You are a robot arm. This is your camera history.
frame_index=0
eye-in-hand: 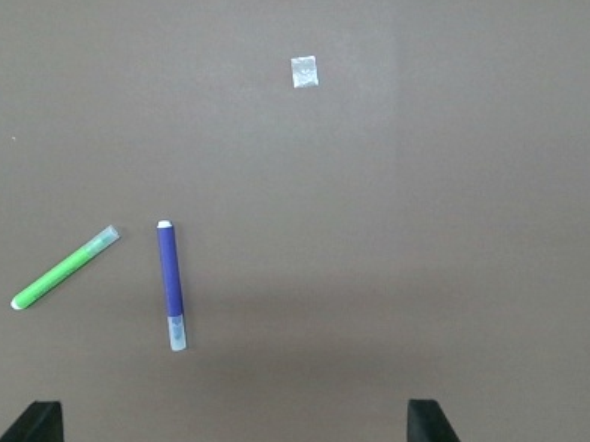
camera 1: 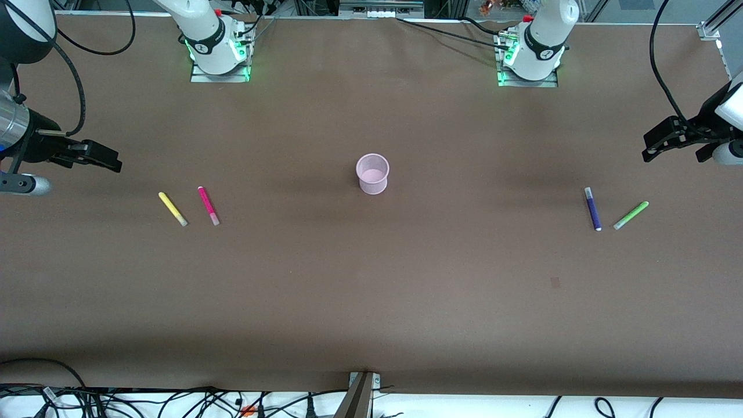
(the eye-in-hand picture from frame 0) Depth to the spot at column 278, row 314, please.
about 60.3 cm
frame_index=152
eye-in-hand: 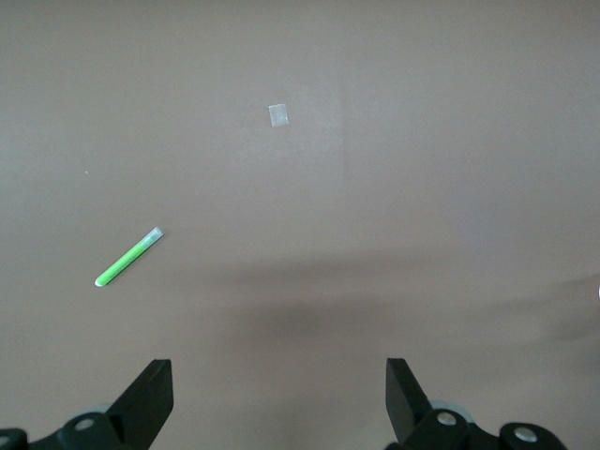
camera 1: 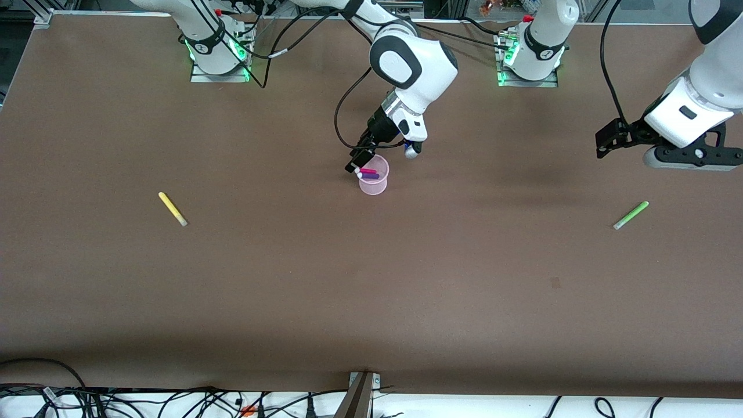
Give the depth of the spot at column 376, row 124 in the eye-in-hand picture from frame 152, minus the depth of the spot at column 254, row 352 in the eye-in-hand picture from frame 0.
-8.2 cm
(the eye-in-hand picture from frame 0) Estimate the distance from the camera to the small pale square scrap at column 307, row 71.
about 57.7 cm
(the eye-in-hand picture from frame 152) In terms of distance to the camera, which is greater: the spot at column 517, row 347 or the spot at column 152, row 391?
the spot at column 517, row 347
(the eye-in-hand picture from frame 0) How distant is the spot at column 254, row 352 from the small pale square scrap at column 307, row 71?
about 29.0 cm
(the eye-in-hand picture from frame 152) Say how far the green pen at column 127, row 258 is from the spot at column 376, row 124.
about 42.3 cm
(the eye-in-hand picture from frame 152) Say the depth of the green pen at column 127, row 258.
about 55.4 cm
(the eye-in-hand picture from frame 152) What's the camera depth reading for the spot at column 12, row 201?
about 55.6 cm
